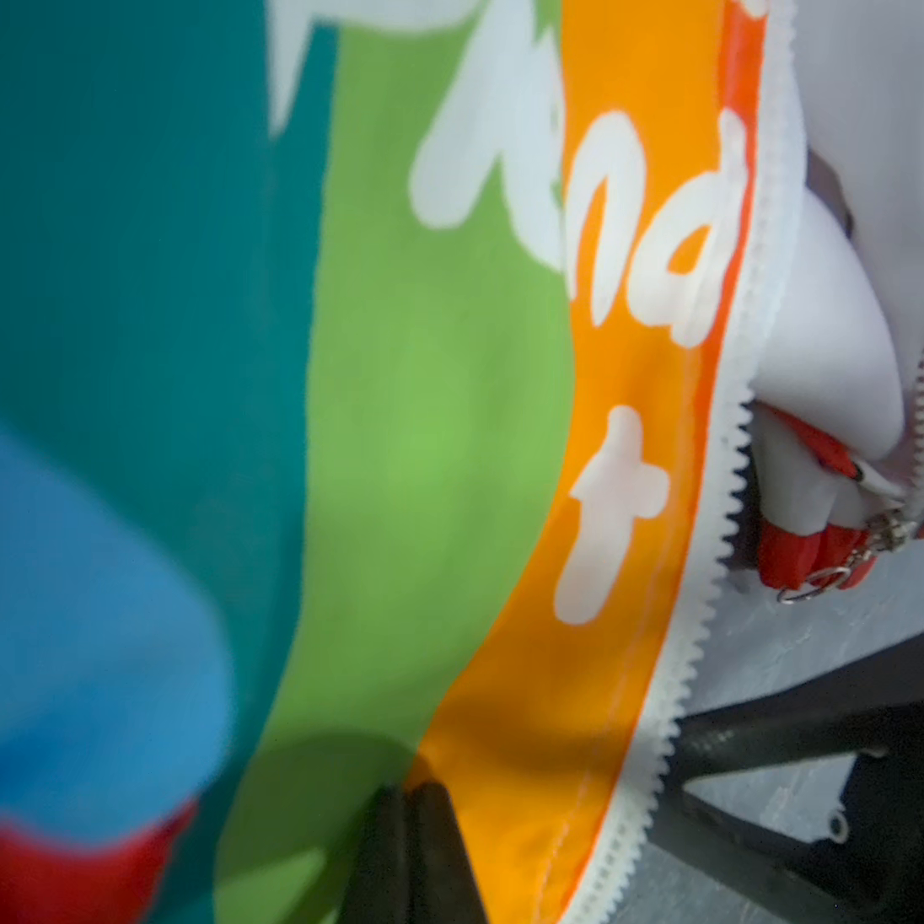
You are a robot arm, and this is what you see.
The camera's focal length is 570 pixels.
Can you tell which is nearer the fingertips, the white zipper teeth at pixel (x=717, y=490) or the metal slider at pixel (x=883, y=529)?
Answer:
white zipper teeth
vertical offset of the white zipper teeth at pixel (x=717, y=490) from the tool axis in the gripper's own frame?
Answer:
up: 4.6 cm
